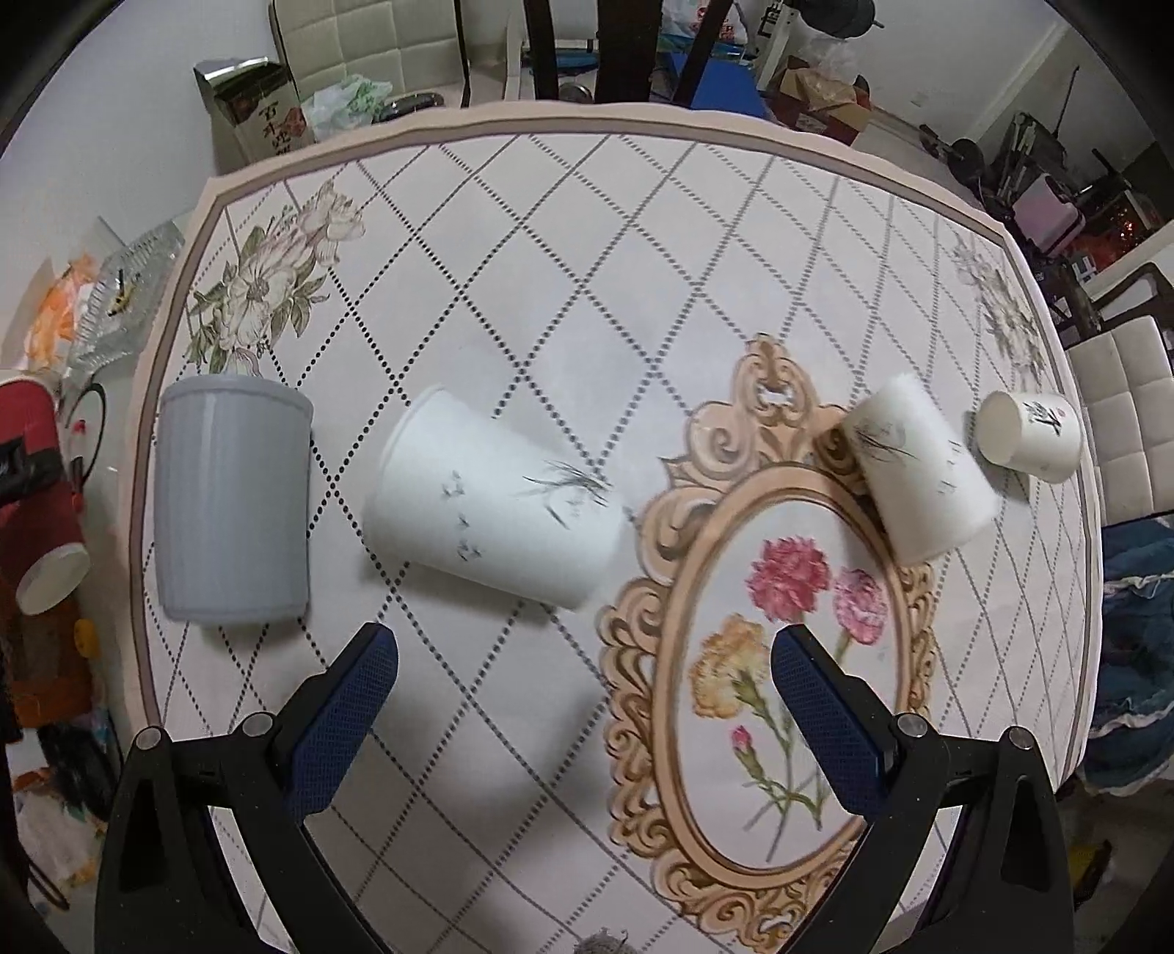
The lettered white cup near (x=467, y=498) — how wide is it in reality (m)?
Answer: 0.057 m
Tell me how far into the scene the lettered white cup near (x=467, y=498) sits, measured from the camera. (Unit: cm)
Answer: 15.0 cm
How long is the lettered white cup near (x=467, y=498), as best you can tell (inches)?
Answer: 3.5 in
